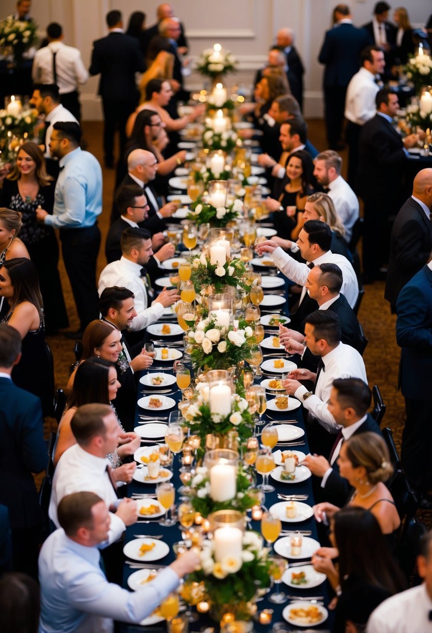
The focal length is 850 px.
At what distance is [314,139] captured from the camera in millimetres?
13828

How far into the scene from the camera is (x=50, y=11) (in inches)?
570

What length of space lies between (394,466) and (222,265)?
1791 mm

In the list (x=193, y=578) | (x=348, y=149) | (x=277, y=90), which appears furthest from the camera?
(x=348, y=149)

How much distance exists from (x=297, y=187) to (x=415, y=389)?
2.73m

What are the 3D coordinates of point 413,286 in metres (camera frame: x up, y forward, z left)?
(0.18, 4.95, -1.15)

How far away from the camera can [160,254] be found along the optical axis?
643 centimetres

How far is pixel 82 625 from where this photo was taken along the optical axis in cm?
332

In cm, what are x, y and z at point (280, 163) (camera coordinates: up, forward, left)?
(159, 879, -66)

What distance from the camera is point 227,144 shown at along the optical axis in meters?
8.90

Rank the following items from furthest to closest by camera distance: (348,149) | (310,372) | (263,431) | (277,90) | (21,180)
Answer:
(348,149)
(277,90)
(21,180)
(310,372)
(263,431)

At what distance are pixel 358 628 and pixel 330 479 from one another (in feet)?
3.06

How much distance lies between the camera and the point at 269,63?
11188 millimetres

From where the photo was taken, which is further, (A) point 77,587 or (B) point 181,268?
(B) point 181,268

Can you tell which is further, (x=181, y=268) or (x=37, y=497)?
(x=181, y=268)

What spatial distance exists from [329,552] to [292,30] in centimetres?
1228

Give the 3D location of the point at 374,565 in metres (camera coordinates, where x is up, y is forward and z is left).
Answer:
(-0.90, 3.08, -0.58)

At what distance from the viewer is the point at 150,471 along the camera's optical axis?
13.0 ft

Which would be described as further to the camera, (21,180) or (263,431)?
(21,180)

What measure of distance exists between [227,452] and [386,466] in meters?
0.64

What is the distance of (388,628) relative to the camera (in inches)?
111

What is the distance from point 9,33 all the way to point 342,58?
485 cm

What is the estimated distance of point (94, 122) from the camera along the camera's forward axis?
49.3ft
